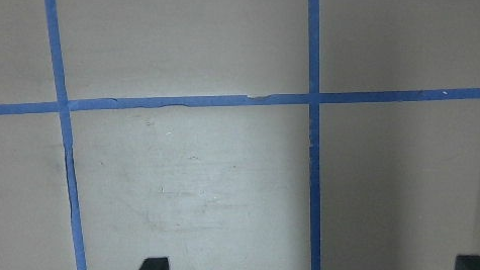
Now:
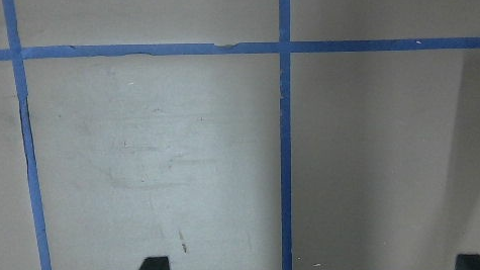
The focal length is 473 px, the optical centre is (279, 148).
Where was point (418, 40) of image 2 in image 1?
[445, 91]
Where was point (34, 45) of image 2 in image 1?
[80, 97]
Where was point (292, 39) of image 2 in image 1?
[321, 91]
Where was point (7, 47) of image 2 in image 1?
[55, 100]
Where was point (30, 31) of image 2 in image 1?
[76, 86]
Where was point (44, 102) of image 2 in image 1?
[88, 151]
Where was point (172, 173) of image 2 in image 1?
[206, 217]
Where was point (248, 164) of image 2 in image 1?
[278, 209]
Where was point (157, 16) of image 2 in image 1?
[193, 71]
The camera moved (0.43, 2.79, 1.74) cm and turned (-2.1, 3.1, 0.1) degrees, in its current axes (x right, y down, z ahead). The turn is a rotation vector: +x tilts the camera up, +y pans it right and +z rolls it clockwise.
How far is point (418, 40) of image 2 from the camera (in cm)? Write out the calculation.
Same point in image 1: (445, 91)
Lens distortion: small
Corrected for the turn = (445, 91) rotated by (2.1, -3.1, -0.1) degrees = (417, 74)
Parallax in y = 74 − 40 = 34 px
Pixels from centre = 74 − 148 = -74 px
Depth = (focal length × move down − pixels from centre × move ahead) / parallax = (473 × 2.79 − (-74) × 1.74) / 34 = (1319.67 − (-128.76)) / 34 = 1448.43 / 34 = 42.6 cm
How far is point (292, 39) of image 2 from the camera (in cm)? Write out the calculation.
Same point in image 1: (321, 91)
Lens distortion: small
Corrected for the turn = (321, 91) rotated by (2.1, -3.1, -0.1) degrees = (295, 73)
Parallax in y = 73 − 39 = 34 px
Pixels from centre = 73 − 148 = -75 px
Depth = (focal length × move down − pixels from centre × move ahead) / parallax = (473 × 2.79 − (-75) × 1.74) / 34 = (1319.67 − (-130.5)) / 34 = 1450.17 / 34 = 42.7 cm
